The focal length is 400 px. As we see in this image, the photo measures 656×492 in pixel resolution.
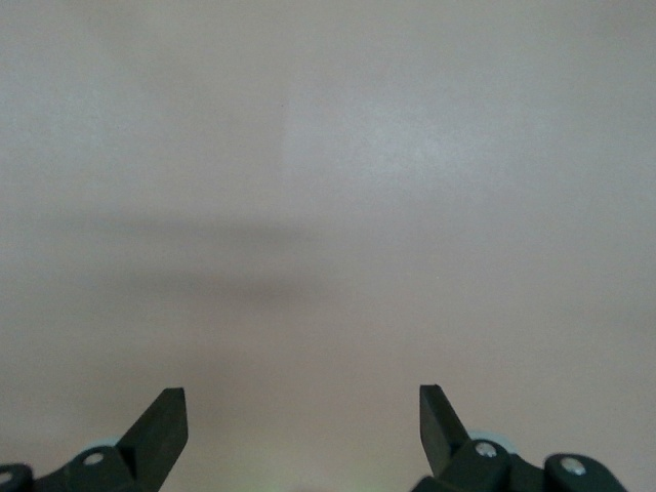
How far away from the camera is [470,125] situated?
0.579 m

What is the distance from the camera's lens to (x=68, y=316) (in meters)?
0.644

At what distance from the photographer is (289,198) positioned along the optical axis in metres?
0.604

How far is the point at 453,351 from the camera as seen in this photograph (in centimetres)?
63.8

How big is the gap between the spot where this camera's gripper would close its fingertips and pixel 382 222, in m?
0.463

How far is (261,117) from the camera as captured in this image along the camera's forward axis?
1.919 feet

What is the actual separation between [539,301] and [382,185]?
0.310m

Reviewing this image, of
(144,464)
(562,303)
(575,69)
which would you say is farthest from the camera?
(562,303)

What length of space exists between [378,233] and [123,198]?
0.398m

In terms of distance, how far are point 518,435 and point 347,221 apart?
0.460 metres

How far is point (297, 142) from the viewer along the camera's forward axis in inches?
23.22

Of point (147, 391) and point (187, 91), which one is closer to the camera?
point (187, 91)

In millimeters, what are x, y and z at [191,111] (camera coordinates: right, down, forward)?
(-207, -202, 586)

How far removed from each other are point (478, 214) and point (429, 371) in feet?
0.864

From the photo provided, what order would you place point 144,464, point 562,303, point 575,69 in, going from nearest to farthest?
1. point 144,464
2. point 575,69
3. point 562,303

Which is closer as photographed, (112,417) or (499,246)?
(499,246)

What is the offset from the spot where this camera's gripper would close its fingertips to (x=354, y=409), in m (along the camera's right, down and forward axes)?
(0.050, 0.210, 0.496)

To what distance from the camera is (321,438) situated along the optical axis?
0.670m

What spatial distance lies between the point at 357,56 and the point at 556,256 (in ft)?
1.396

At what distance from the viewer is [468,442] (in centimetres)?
11.4

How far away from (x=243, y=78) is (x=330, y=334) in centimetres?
41.2

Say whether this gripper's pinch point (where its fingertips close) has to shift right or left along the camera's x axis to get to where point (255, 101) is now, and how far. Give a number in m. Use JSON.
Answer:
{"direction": "left", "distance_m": 0.099}

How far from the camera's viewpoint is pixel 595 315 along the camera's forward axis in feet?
2.043

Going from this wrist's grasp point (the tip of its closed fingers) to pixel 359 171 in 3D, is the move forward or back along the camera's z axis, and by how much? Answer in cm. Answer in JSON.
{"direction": "forward", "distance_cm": 43.1}

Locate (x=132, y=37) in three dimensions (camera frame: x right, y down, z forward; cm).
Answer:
(-28.7, -30.5, 57.0)

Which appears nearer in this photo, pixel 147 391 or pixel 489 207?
pixel 489 207

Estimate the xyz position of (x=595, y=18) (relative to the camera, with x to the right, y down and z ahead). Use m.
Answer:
(0.371, -0.321, 0.551)
